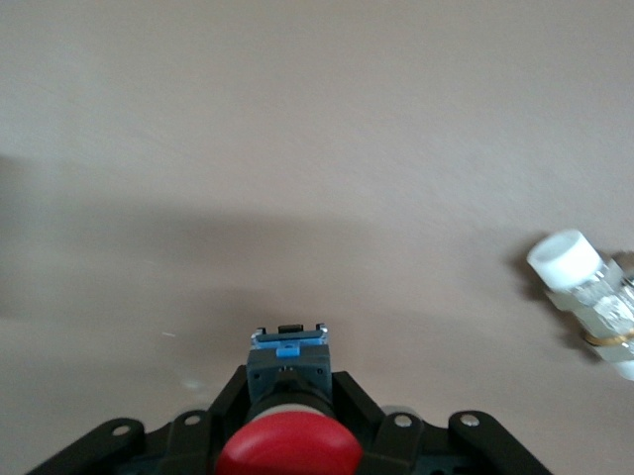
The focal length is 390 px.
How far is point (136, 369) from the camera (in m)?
0.264
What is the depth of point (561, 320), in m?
0.255
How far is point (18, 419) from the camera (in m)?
0.270
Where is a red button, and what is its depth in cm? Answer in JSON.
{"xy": [284, 442], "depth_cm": 9.8}
